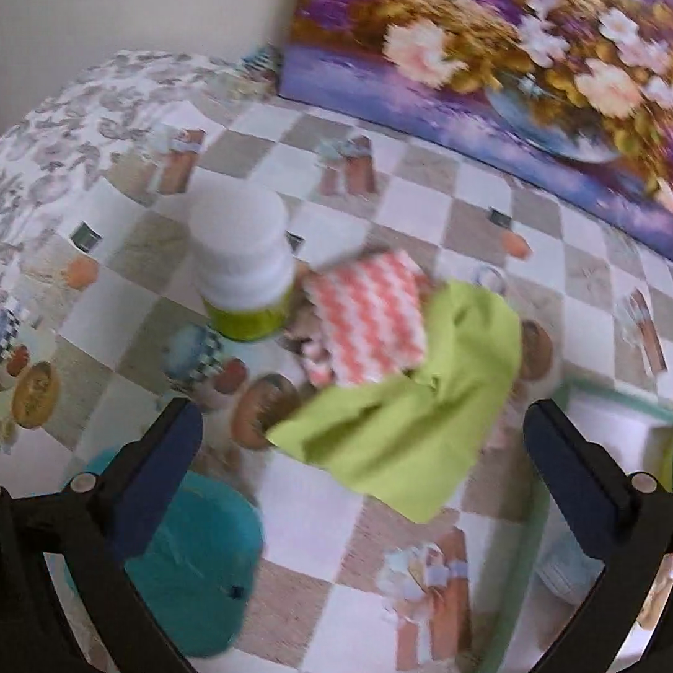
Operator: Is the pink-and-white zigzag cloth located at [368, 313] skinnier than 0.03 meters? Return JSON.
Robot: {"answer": false}
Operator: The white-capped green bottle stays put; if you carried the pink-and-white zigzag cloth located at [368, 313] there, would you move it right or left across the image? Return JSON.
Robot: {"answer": "left"}
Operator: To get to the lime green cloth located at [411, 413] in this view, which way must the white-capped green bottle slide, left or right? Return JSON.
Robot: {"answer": "right"}
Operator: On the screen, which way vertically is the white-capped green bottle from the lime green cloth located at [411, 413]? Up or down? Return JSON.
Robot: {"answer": "up"}
